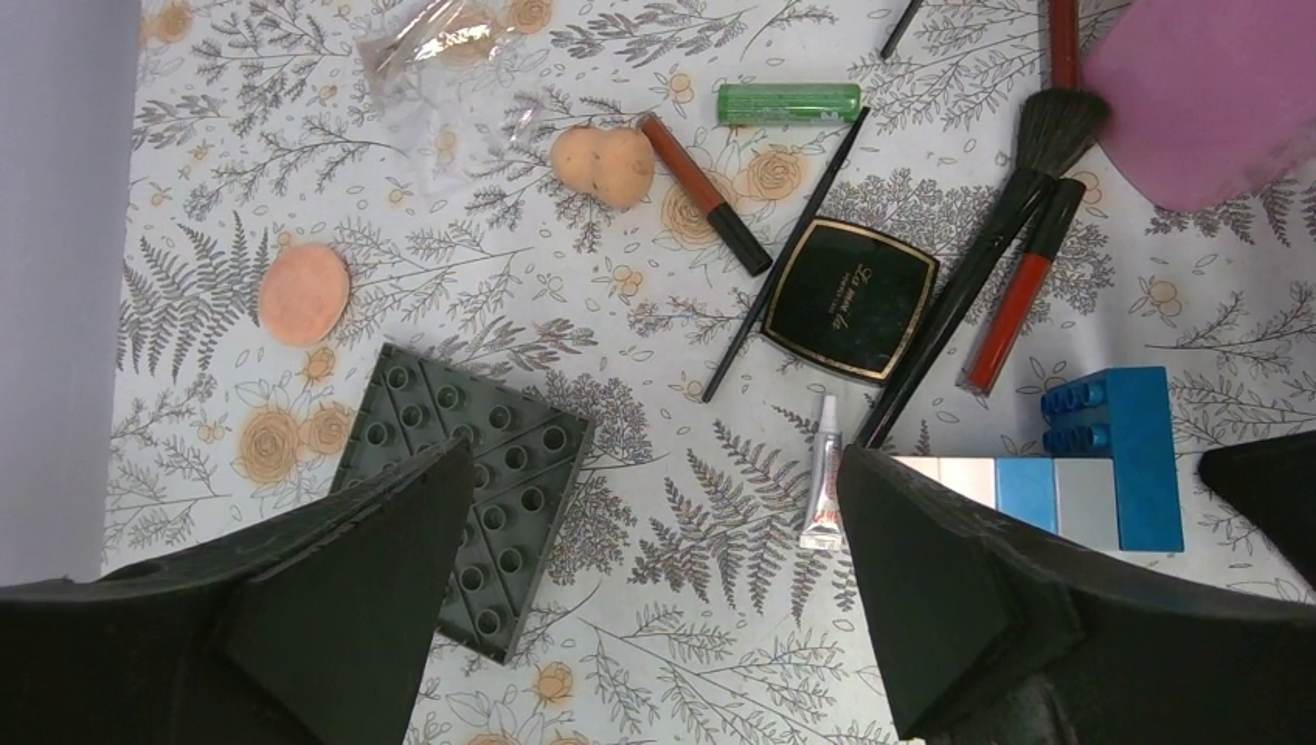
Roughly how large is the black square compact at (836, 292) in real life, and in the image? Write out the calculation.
Real size ~ 6.5 cm
Edges: (782, 270), (916, 326)
Size in pixels = sqrt((916 - 782)**2 + (326 - 270)**2) = 145 px
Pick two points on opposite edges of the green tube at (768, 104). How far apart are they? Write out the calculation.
Real size ~ 6.8 cm
Edges: (717, 104), (860, 104)
Size in pixels = 860 - 717 = 143 px
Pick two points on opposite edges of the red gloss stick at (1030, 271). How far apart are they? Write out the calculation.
Real size ~ 10.2 cm
Edges: (977, 391), (1072, 180)
Size in pixels = sqrt((1072 - 977)**2 + (391 - 180)**2) = 231 px
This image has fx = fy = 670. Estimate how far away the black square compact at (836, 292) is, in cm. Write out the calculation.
Depth = focal length * real size / size in pixels = 670 * 6.5 / 145 = 30.0 cm
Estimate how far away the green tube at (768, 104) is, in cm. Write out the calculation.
Depth = focal length * real size / size in pixels = 670 * 6.8 / 143 = 31.9 cm
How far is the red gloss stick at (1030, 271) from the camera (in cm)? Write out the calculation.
Depth = focal length * real size / size in pixels = 670 * 10.2 / 231 = 29.6 cm
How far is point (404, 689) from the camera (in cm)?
11.4
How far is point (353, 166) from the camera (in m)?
0.395
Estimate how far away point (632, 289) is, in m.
0.345
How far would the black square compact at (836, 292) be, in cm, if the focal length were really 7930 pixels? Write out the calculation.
Depth = focal length * real size / size in pixels = 7930 * 6.5 / 145 = 355.5 cm
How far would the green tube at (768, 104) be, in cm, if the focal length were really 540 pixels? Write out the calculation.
Depth = focal length * real size / size in pixels = 540 * 6.8 / 143 = 25.7 cm
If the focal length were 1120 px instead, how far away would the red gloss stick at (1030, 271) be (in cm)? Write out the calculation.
Depth = focal length * real size / size in pixels = 1120 * 10.2 / 231 = 49.5 cm
